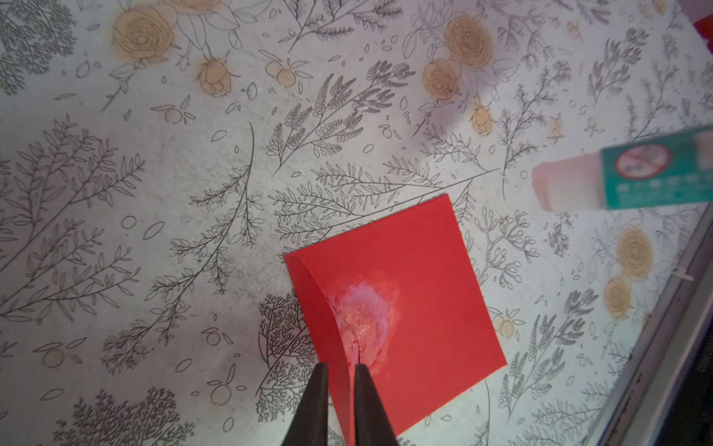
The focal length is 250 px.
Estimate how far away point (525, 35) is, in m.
0.192
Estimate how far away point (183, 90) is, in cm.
13.1
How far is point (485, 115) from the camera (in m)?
0.176
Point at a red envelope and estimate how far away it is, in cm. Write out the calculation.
Position in the image: (387, 288)
Edge pixels: (316, 351), (481, 294)
Size in pixels = sqrt((481 - 316)^2 + (351 - 294)^2) = 175 px
Real size: about 10.7 cm
Distance = focal length * real size / size in pixels = 250 * 10.7 / 175 = 15.3 cm
